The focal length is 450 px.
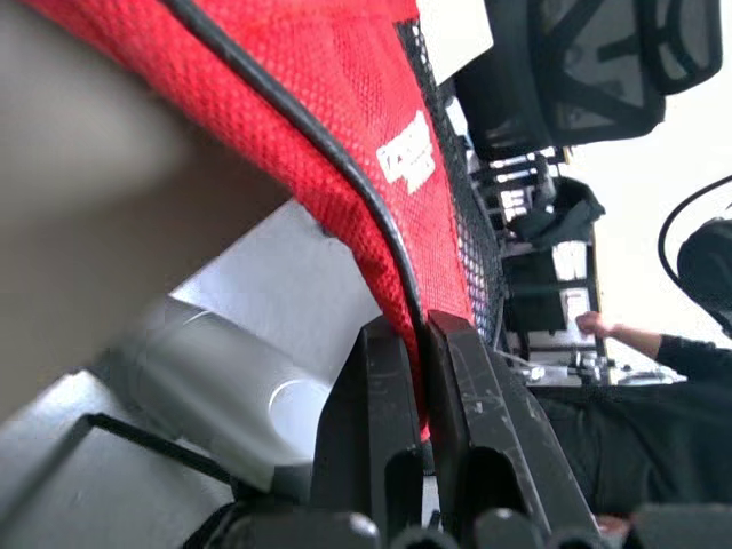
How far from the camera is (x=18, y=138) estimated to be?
0.081 m

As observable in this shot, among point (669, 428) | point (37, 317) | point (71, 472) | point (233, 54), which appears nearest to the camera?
point (233, 54)

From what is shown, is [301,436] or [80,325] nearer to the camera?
[80,325]

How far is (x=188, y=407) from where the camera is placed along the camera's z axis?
1.015ft

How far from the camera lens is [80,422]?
2.311 feet

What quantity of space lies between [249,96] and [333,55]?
0.025 meters

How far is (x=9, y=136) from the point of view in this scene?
0.080 m

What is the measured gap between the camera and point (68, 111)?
8.9 cm

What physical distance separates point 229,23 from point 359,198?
0.104 ft

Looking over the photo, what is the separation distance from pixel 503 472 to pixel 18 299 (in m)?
0.088

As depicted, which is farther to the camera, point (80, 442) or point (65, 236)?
point (80, 442)

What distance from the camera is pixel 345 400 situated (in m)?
0.070

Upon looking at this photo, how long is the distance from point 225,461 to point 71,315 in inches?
9.64

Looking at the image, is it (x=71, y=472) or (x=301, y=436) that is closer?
(x=301, y=436)

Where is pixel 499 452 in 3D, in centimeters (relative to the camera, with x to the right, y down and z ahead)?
(1.8, 2.3, 6.1)

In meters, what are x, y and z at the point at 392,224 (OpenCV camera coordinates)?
(0.004, -0.009, 0.074)

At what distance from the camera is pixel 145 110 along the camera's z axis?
4.06 inches

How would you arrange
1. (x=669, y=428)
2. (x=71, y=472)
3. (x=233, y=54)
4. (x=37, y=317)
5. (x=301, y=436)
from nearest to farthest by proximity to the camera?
(x=233, y=54), (x=37, y=317), (x=301, y=436), (x=71, y=472), (x=669, y=428)

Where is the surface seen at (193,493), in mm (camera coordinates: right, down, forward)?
(-335, 413, 858)

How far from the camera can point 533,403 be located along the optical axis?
0.069 meters

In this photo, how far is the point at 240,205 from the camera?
125 mm

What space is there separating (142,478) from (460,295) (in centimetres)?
84.6

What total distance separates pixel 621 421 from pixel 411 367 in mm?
1059
